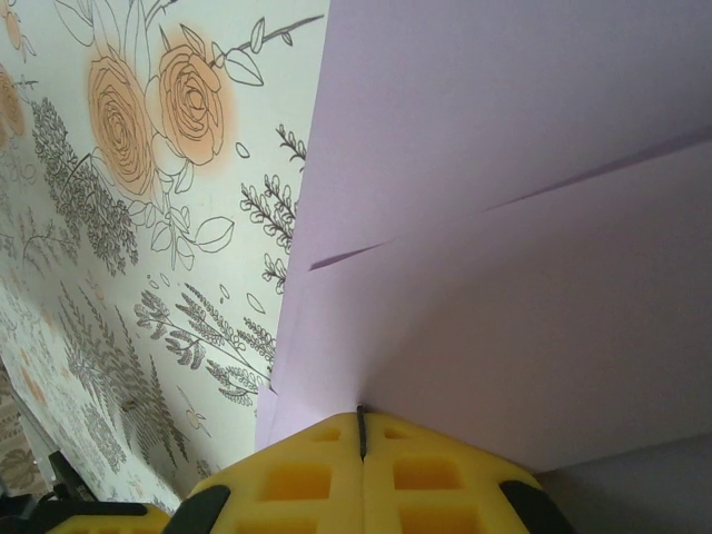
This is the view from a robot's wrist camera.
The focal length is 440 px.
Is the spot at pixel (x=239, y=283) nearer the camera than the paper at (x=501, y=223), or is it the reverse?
The paper at (x=501, y=223)
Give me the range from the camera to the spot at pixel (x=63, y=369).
Roughly 296 mm
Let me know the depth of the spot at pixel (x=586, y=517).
Roughly 64 mm
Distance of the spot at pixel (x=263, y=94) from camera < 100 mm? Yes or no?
Yes
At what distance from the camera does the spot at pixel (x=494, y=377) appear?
Roughly 67 mm
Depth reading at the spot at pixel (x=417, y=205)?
Roughly 66 mm
